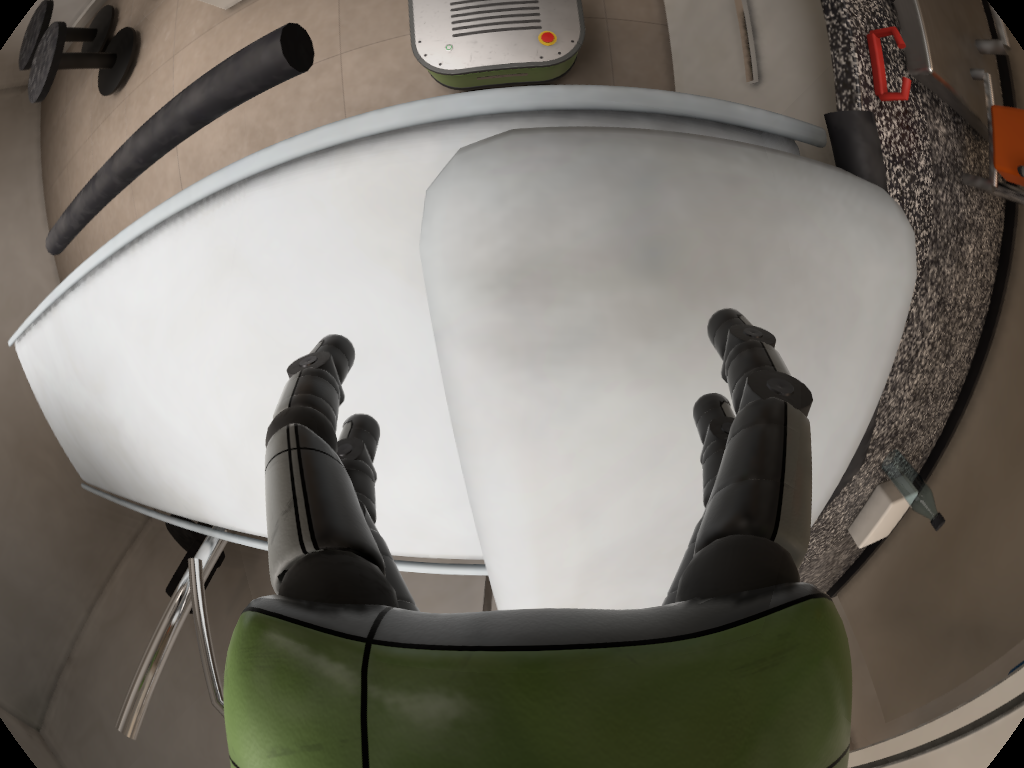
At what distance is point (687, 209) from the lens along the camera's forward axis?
0.597 ft

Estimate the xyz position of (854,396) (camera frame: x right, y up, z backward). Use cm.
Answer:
(31.5, -1.2, -23.5)

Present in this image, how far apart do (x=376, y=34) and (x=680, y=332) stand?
1.393 meters

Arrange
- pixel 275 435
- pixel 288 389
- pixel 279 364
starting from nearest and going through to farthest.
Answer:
1. pixel 275 435
2. pixel 288 389
3. pixel 279 364

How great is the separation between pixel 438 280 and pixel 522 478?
16.4 centimetres

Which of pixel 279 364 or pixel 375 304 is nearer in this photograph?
pixel 375 304

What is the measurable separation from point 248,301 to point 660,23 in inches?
56.04

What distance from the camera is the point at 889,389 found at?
38.5cm

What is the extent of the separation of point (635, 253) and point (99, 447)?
1619 mm

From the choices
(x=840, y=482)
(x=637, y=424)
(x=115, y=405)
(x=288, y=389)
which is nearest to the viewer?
(x=288, y=389)

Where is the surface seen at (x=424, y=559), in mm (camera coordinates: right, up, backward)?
(-500, -1002, -1900)

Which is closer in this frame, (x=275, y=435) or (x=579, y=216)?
(x=275, y=435)

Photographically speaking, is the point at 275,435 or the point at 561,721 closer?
the point at 561,721

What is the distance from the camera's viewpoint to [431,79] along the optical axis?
88.6 cm

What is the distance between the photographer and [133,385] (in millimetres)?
532

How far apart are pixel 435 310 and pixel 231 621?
245.6 centimetres

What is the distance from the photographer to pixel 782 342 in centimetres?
21.5

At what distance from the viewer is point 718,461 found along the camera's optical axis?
4.10 inches

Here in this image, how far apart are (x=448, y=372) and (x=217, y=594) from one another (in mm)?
2608

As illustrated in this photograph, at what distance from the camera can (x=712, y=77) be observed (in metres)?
0.615

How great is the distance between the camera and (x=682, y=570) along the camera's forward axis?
7.7 cm

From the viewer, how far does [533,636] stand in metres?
0.030

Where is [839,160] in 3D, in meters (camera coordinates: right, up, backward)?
(0.305, 0.208, -0.199)
